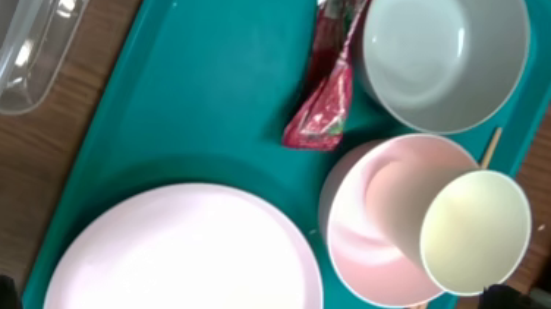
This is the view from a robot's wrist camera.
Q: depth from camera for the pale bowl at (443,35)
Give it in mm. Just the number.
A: 351
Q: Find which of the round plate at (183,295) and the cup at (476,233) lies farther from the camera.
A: round plate
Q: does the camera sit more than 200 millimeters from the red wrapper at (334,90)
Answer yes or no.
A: yes
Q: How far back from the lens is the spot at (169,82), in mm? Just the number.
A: 307
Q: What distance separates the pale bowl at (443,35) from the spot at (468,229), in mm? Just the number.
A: 147
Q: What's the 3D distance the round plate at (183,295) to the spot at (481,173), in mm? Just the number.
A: 209
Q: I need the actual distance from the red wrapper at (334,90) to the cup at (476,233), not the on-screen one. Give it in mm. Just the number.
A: 121
